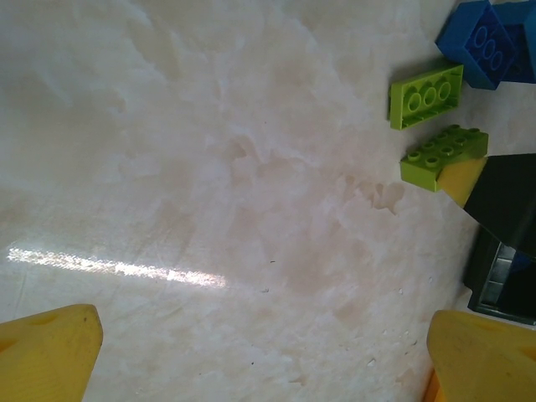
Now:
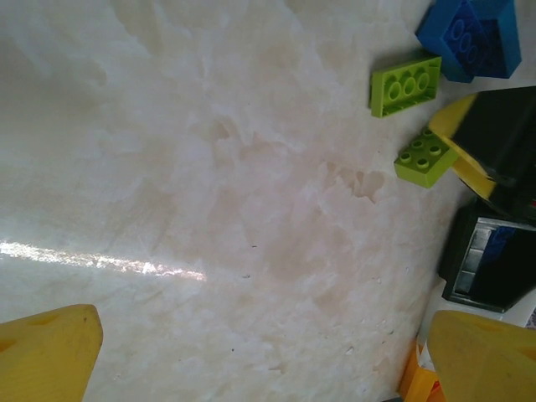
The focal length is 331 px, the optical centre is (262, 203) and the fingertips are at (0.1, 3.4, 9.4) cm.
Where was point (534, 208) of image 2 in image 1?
out of view
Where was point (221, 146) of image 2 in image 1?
[238, 165]
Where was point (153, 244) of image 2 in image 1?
[173, 262]
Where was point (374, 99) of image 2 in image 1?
[393, 110]
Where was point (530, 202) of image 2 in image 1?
out of view
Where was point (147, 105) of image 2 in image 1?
[165, 129]
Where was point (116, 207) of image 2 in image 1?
[137, 228]
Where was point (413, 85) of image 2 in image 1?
[433, 94]
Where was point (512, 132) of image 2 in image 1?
out of view
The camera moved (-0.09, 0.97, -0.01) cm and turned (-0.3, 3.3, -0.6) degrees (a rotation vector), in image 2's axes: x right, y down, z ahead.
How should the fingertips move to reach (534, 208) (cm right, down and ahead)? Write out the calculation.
Same point in image 1: out of view, so can't triangulate
Depth by eye ≈ 22.7 cm
Right of the camera ≈ 19.0 cm
Down from the camera ≈ 0.4 cm
From the fingertips = (right, down, depth) - fingertips = (19.0, 0.4, 22.7) - (0.1, 3.4, 9.4) = (18.9, -3.0, 13.3) cm
Between the fingers? no
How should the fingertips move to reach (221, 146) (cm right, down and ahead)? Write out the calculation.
Same point in image 1: (238, 165)
Lens distortion: small
Corrected for the turn = (238, 165) rotated by (0.3, -3.3, 0.6) degrees = (219, 163)
Shift in y = 163 - 146 = 17 px
Pixels from centre = 163 - 203 = -40 px
Depth = (focal length * move down - pixels from centre * move ahead) / shift = (331 * 0.97 - (-40) * (-0.01)) / 17 = (321.07 - 0.4) / 17 = 320.67 / 17 = 18.9 cm
Right of the camera = (x - centre x) * depth / focal length = (221 - 262) * 18.9 / 331 = -2.3 cm
Down from the camera = (y - centre y) * depth / focal length = (146 - 203) * 18.9 / 331 = -3.3 cm
From the fingertips = (right, down, depth) - fingertips = (-2.3, -3.3, 18.9) - (0.1, 3.4, 9.4) = (-2.4, -6.7, 9.5) cm
Between the fingers? no
